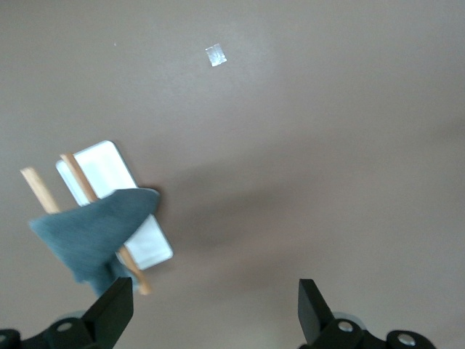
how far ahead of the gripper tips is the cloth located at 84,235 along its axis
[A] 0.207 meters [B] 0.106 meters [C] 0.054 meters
A
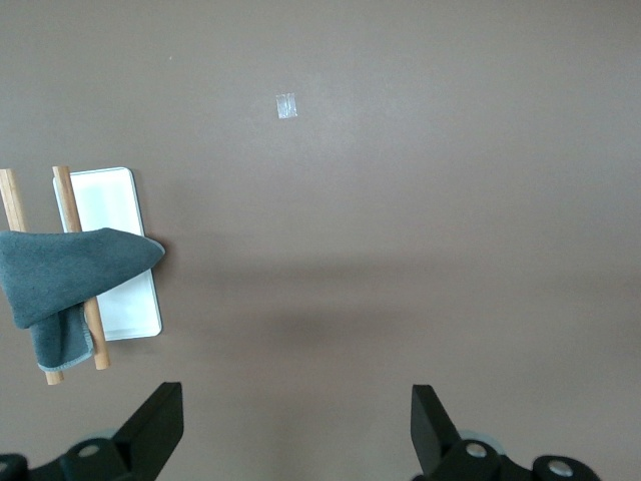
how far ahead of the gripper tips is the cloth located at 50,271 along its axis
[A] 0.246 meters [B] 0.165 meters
A
